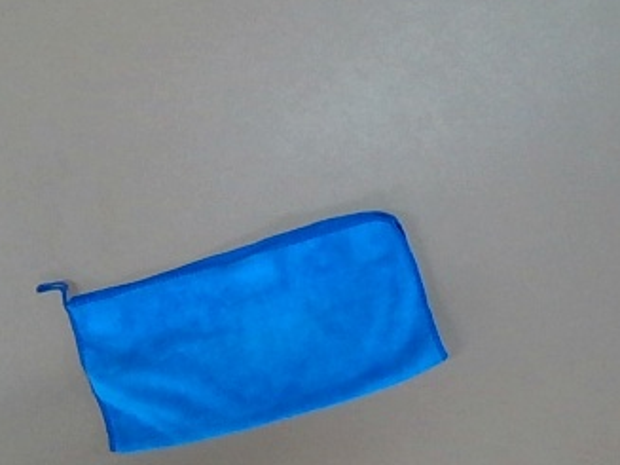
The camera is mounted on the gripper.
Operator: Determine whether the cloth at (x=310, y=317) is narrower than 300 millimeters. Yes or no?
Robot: yes
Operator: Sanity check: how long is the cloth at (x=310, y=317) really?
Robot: 299 millimeters
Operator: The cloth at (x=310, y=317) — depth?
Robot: 623 millimeters
